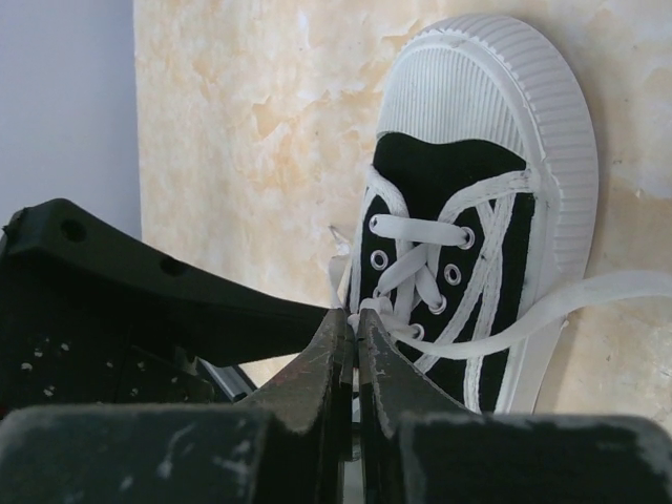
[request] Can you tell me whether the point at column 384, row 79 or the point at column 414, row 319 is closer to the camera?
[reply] The point at column 414, row 319.
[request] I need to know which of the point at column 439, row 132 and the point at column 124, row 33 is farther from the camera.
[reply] The point at column 124, row 33.
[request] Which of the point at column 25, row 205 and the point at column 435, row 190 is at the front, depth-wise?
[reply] The point at column 435, row 190.
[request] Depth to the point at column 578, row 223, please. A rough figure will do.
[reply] 16 cm.
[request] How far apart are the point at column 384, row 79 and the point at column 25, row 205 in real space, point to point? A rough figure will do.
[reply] 57 cm.
